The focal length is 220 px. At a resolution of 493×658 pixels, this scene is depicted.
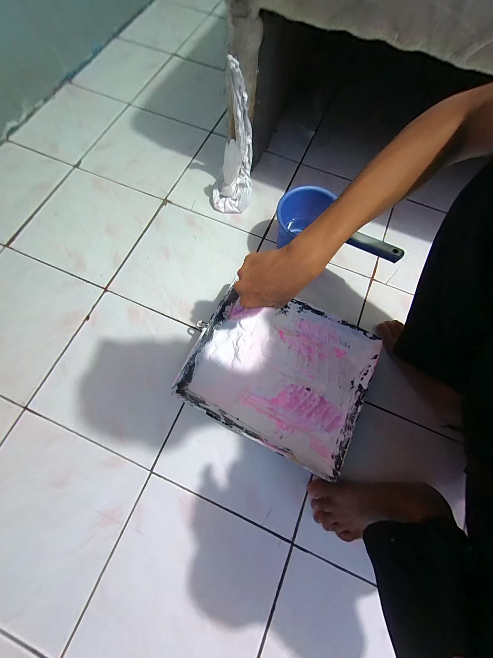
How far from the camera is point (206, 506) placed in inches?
16.42

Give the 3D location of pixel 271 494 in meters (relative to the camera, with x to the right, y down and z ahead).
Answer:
(0.049, 0.322, 0.422)

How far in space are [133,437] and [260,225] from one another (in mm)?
601

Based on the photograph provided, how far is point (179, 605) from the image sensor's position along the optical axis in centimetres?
37.1

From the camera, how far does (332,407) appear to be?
0.434 metres

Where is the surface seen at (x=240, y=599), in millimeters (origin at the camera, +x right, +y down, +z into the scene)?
(-10, 470, 376)

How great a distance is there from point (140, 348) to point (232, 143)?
0.503 metres

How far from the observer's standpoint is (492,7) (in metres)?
0.273

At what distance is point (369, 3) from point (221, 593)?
3.139 feet

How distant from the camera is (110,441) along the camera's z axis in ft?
1.456

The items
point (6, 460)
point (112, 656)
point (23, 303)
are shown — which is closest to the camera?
point (112, 656)

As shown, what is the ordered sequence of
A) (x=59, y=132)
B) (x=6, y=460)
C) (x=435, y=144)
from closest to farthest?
1. (x=435, y=144)
2. (x=6, y=460)
3. (x=59, y=132)

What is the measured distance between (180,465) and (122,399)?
188 millimetres

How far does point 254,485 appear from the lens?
0.426 metres

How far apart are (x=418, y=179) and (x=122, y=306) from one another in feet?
1.905

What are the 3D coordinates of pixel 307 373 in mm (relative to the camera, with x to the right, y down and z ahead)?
(130, 95, 461)

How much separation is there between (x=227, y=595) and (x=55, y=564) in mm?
308

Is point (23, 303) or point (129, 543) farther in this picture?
point (23, 303)

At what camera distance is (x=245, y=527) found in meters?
0.409

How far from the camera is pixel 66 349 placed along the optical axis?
0.492 m

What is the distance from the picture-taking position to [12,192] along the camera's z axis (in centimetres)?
57.9

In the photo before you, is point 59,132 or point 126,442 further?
point 59,132

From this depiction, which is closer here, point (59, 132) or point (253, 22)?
point (253, 22)
